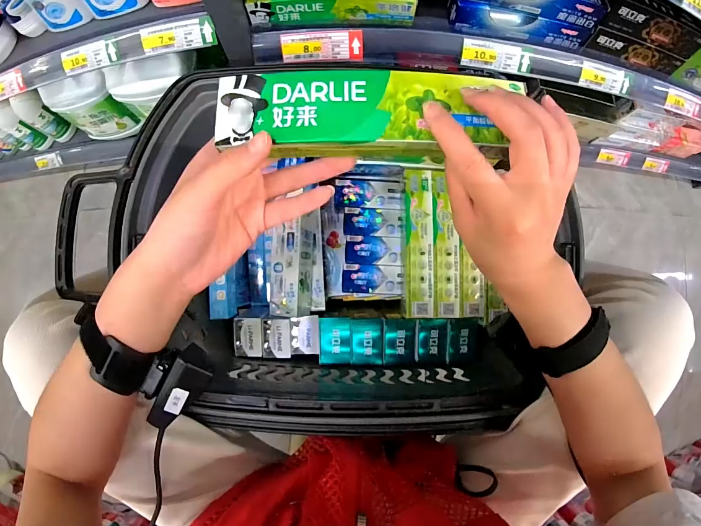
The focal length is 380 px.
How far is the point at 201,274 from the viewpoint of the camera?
0.752 feet

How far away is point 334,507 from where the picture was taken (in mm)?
265

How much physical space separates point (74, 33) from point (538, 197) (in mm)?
554

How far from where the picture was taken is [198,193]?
19.3 cm

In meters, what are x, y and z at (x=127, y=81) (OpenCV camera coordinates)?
(-0.326, -0.262, 0.442)

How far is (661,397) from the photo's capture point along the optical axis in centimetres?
24.6

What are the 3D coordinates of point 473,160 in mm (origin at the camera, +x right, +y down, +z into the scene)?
(64, -54, 188)

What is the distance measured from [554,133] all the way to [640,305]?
0.20m

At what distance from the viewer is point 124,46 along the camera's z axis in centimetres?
42.0

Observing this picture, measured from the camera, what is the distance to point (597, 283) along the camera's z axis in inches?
14.00

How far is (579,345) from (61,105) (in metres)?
0.78

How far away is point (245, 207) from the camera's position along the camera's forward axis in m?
0.24

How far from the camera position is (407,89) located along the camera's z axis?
19.9 cm

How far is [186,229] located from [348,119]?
0.357 feet

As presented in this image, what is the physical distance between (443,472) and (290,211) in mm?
296

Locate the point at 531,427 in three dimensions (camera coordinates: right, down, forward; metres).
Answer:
(0.175, 0.160, 0.315)

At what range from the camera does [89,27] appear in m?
0.33
